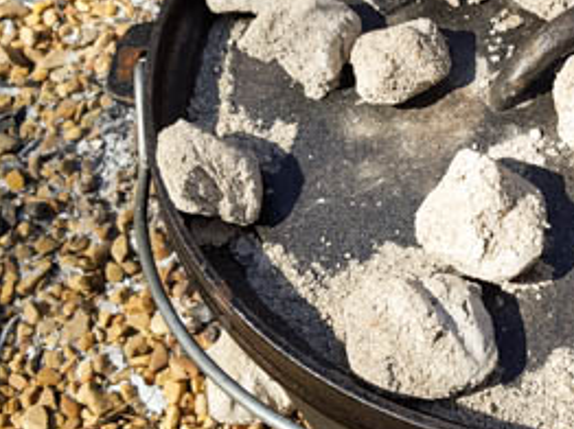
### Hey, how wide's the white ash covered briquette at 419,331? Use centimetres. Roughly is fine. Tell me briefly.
It's about 5 cm across.

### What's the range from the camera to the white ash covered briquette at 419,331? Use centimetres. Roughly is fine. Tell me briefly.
The white ash covered briquette at 419,331 sits about 49 cm away.

